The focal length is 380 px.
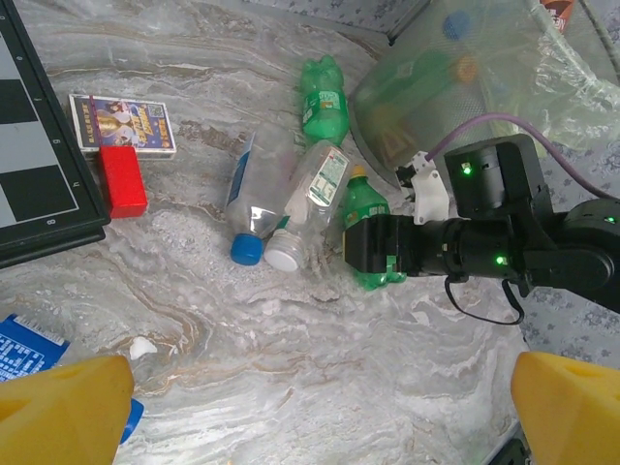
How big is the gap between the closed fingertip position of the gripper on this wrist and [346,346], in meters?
0.366

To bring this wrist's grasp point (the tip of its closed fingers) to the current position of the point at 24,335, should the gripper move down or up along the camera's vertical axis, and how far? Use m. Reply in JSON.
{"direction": "down", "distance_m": 0.031}

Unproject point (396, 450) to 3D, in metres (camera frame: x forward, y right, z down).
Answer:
(0.432, 0.094, 0.250)

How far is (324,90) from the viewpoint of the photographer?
497mm

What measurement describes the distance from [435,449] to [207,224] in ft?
1.265

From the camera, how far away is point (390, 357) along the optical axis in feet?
1.559

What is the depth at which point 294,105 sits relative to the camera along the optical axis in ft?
1.761

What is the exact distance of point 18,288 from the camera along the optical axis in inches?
11.48

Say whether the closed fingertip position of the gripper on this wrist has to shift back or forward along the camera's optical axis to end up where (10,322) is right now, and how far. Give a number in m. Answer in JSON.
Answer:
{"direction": "forward", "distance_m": 0.149}

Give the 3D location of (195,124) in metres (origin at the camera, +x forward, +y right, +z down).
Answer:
(0.434, -0.137, -0.125)

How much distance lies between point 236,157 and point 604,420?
429 millimetres

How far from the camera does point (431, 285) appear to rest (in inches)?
22.40

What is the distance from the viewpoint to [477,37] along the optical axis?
1.332ft

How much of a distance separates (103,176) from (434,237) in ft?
1.035

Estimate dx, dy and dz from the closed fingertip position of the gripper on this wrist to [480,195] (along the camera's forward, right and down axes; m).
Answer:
(0.222, 0.137, -0.067)

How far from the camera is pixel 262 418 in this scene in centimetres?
36.1

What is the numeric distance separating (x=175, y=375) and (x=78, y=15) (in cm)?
38.6

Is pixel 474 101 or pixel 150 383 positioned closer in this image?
pixel 150 383

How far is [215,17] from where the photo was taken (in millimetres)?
512

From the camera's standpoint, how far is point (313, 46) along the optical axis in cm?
61.1

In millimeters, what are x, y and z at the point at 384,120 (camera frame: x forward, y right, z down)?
(533, 97, -158)

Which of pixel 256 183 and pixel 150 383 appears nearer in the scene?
pixel 150 383

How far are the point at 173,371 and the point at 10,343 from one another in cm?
13.0

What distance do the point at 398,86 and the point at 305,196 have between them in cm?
21.5

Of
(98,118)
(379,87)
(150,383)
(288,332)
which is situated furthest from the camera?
(379,87)

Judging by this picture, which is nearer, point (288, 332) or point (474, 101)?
point (288, 332)

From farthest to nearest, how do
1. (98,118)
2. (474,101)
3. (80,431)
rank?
1. (474,101)
2. (98,118)
3. (80,431)
